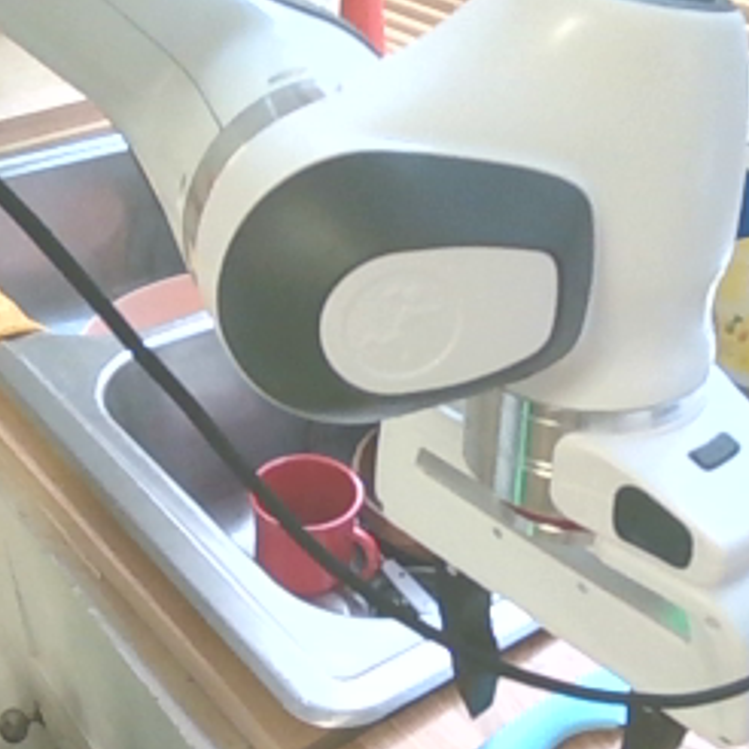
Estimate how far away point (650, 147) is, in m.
0.345
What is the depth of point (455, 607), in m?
0.547
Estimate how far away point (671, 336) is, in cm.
39.0
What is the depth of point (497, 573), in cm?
49.8
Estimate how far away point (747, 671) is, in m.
0.407
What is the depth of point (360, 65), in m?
0.377
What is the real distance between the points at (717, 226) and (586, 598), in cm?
15.6
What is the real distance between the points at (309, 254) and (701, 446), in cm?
16.1
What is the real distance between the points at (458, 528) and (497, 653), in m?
0.088
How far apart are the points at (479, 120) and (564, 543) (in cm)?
18.4
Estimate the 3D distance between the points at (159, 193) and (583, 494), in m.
0.178
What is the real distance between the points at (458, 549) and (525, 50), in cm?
23.5
